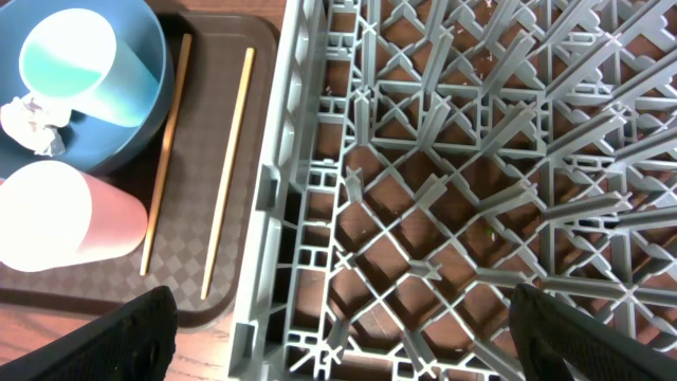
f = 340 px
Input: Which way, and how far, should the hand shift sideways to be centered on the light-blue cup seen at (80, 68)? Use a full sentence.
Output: Centering the tool tip on the light-blue cup seen at (80, 68) calls for a sideways translation of 22.0 cm left.
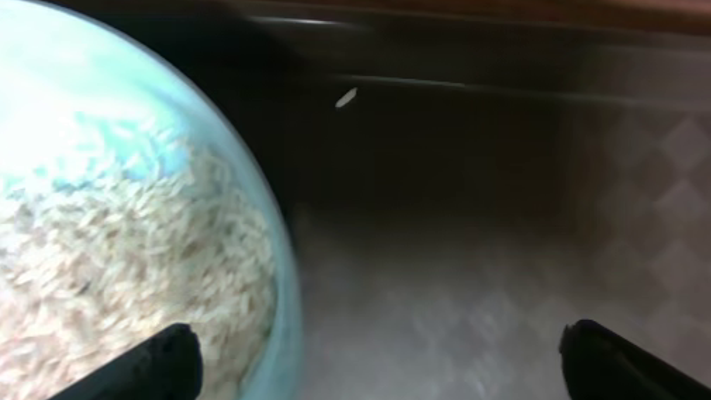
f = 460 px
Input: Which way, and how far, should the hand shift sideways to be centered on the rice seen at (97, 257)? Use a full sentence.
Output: Centering the tool tip on the rice seen at (97, 257) calls for a sideways translation of 7.1 cm left.
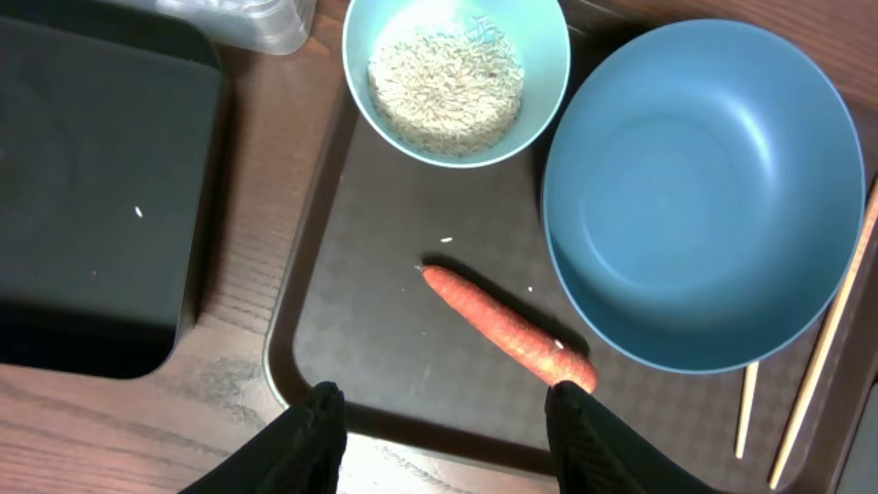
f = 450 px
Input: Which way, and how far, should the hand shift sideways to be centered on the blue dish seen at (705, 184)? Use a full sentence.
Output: Centering the tool tip on the blue dish seen at (705, 184) calls for a sideways translation of 17.8 cm right.
